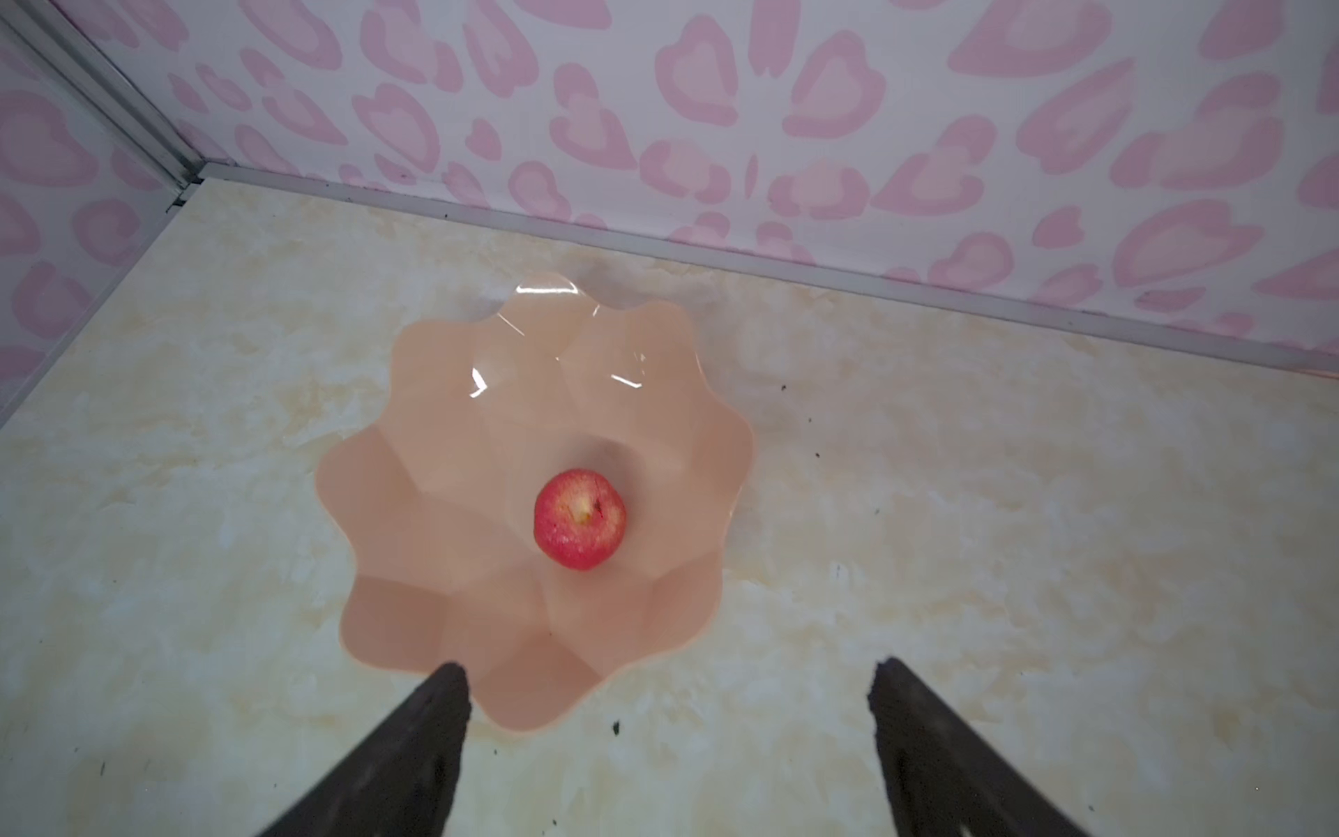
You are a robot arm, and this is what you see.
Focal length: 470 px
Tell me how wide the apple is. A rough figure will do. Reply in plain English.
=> roughly 5 centimetres
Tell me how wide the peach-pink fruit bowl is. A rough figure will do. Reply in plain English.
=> roughly 24 centimetres
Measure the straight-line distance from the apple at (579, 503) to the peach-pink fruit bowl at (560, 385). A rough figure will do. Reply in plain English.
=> That's roughly 10 centimetres.
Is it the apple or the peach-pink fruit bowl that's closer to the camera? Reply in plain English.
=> the apple
